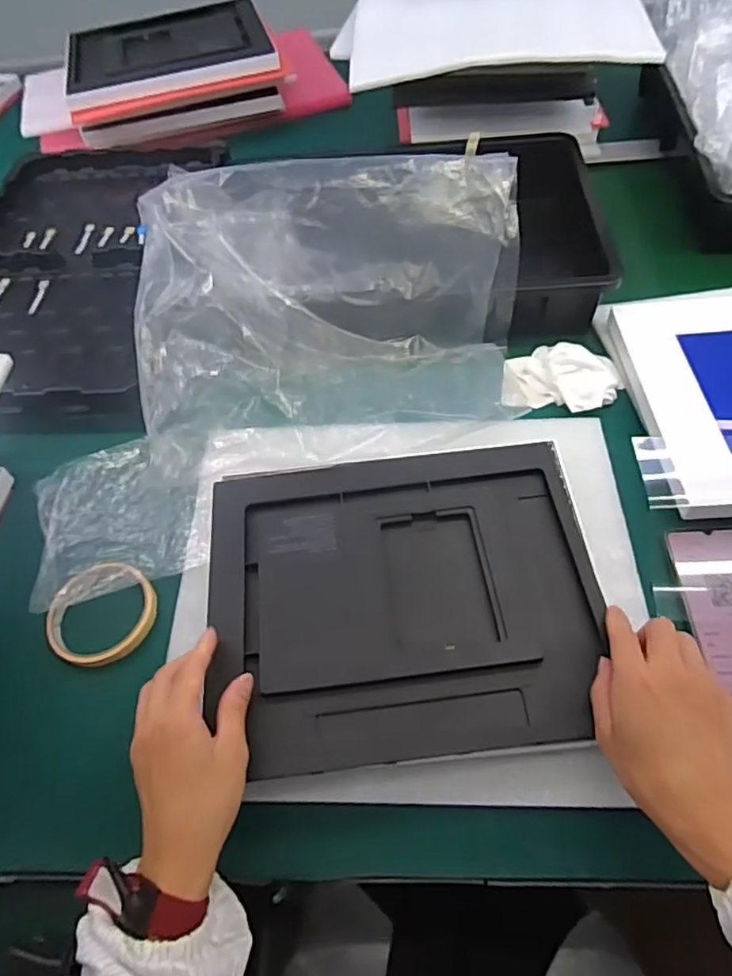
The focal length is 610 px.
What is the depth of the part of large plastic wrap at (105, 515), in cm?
57.3
